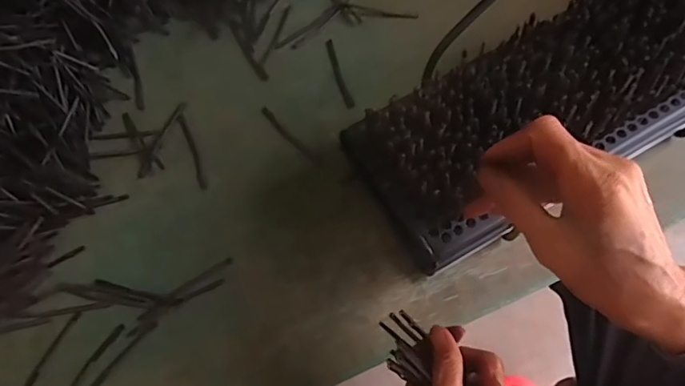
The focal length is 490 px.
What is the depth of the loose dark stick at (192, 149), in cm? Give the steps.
Edge pixels: (180, 114), (205, 189)
Actual size ≈ 8.6 cm
Apparent size = √((205 - 180)² + (189 - 114)²) = 79 px
Depth = focal length · actual size / apparent size = 490 · 8.6 / 79 = 53.3 cm
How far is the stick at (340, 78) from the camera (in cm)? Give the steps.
Edge pixels: (327, 41), (351, 108)
Actual size ≈ 8.2 cm
Apparent size = √((351 - 327)² + (108 - 41)²) = 71 px
Depth = focal length · actual size / apparent size = 490 · 8.2 / 71 = 56.6 cm
